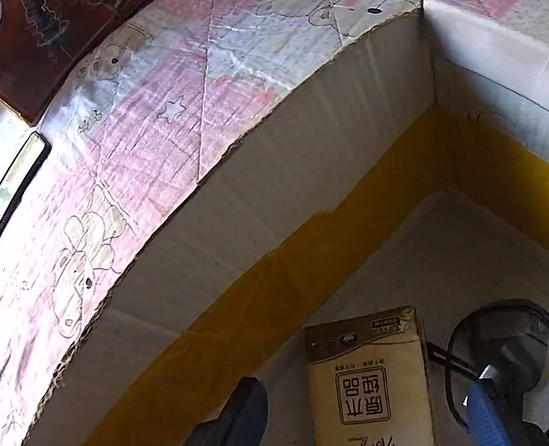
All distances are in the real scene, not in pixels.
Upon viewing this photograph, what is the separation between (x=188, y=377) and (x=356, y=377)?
0.228 ft

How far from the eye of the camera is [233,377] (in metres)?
0.166

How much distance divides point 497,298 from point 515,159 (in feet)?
0.243

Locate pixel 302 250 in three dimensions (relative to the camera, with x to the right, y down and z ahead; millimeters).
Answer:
(10, 10, 148)

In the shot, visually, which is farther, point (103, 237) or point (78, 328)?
point (103, 237)

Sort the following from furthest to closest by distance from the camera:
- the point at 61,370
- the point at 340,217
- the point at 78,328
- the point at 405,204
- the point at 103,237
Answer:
1. the point at 103,237
2. the point at 78,328
3. the point at 405,204
4. the point at 340,217
5. the point at 61,370

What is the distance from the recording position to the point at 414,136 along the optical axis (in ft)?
0.493

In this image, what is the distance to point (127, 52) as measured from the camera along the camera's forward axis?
44.4cm

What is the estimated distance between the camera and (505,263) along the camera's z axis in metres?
0.169

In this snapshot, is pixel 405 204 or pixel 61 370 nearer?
pixel 61 370

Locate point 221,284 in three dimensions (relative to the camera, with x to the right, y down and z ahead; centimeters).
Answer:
(-1.7, 1.9, 12.8)

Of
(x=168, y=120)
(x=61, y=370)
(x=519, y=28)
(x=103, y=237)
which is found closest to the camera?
(x=61, y=370)

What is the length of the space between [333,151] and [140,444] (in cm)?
13.8

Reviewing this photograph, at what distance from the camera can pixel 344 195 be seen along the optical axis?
0.476ft

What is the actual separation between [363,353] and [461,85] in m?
0.114

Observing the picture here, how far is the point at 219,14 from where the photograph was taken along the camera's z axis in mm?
396

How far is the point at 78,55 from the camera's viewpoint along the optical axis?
50.3 centimetres

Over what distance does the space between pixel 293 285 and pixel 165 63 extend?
0.332m

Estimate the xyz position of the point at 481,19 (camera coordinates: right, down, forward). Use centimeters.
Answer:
(5.5, -6.2, 9.3)

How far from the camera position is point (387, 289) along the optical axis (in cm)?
19.1

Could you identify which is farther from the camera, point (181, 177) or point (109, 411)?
point (181, 177)

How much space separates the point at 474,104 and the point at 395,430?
0.422ft

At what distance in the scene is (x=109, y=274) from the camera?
290 mm
